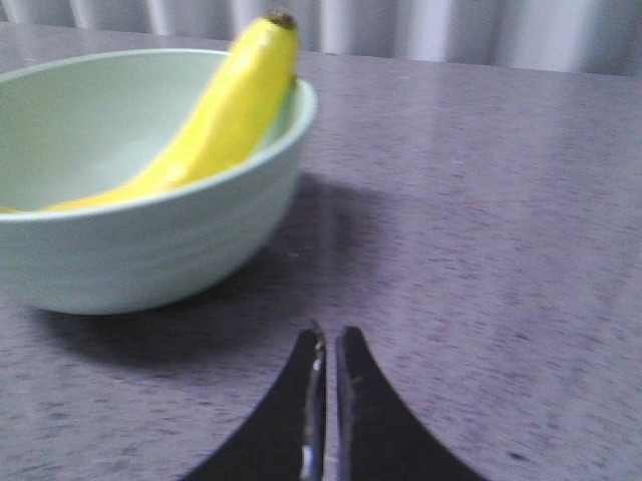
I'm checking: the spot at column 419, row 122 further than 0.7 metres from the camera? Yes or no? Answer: no
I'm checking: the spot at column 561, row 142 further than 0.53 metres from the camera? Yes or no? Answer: no
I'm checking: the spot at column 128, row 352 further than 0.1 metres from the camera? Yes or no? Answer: yes
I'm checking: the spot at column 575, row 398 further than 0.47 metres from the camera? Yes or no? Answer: no
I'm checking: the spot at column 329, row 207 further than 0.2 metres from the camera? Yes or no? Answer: yes
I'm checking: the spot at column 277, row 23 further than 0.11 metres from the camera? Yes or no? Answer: yes
